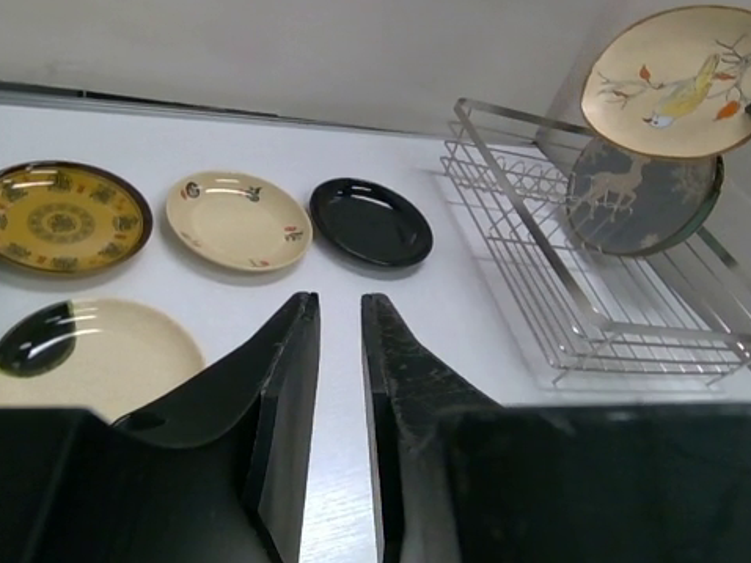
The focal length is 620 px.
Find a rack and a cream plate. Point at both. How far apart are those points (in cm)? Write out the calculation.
Rack: at (679, 312), depth ≈ 83.2 cm
Cream plate: at (102, 356), depth ≈ 46.2 cm
Gap in the image plane ≈ 62.9 cm
Depth gap = 83.2 - 46.2 = 37.0 cm
Distance = √(gap in the image plane² + depth gap²) = √(62.9² + 37.0²) = 73.0 cm
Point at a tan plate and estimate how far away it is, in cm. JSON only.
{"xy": [668, 91], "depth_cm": 63.8}
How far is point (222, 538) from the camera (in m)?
0.059
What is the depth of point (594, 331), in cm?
72.9
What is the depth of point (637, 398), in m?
0.661
